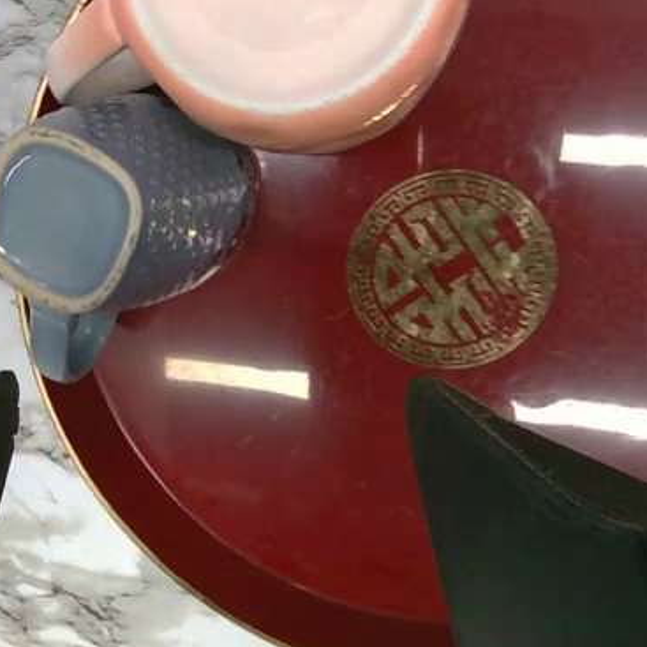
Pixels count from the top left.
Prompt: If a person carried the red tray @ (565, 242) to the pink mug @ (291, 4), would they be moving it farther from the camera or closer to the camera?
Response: closer

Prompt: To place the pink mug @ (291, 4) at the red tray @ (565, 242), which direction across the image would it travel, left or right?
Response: right

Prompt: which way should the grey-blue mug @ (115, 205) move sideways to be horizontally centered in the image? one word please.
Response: right

